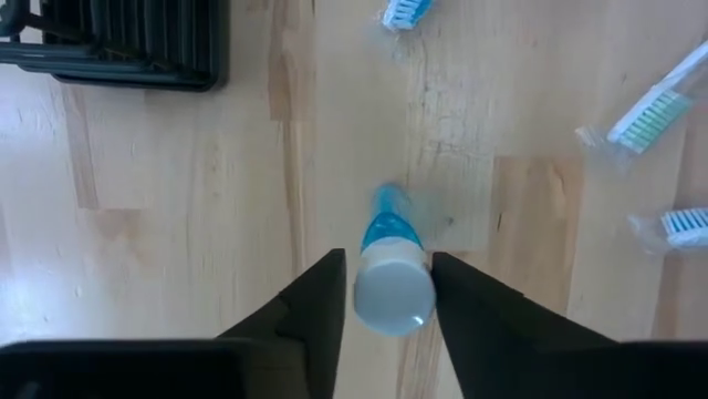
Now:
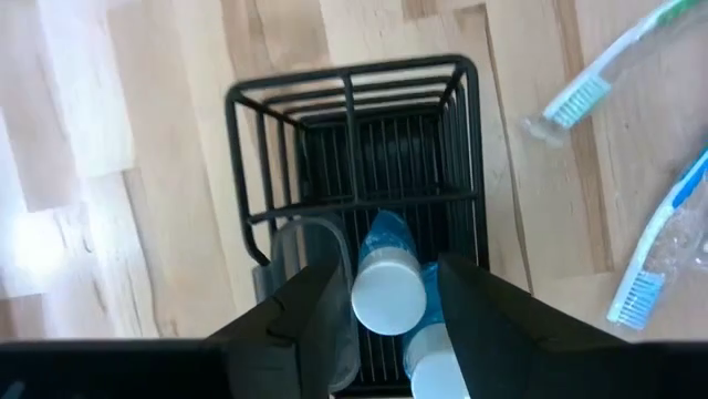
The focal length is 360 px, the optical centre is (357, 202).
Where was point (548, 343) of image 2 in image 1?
on the gripper
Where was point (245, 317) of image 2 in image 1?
on the gripper
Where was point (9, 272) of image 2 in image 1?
out of view
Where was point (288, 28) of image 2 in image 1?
out of view
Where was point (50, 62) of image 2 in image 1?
out of view
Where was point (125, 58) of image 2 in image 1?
out of view
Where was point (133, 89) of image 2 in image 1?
out of view
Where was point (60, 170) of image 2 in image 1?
out of view
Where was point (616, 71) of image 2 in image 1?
out of view
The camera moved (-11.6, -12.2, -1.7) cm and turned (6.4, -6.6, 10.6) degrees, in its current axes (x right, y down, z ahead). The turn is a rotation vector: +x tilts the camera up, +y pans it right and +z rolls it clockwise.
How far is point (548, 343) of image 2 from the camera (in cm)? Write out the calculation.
In image 1: it moves with the camera, so can't triangulate
Depth: about 5.8 cm
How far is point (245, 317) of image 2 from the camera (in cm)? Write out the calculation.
In image 1: it moves with the camera, so can't triangulate
Depth: about 6.7 cm
